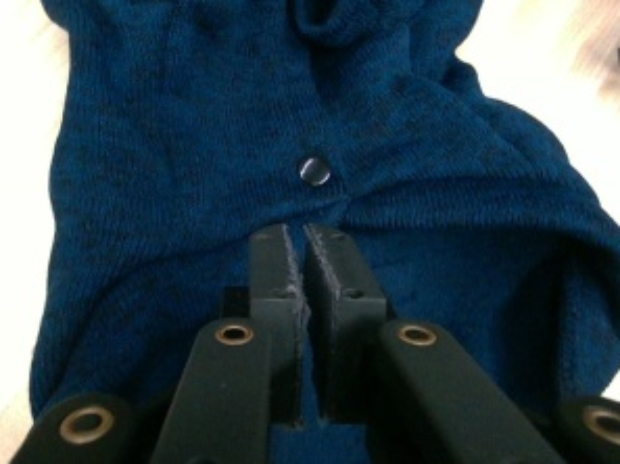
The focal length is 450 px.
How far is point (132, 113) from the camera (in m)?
0.174
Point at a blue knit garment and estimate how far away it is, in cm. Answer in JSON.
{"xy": [239, 78], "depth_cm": 18.7}
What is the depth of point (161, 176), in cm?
16.8
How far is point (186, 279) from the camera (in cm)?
16.0
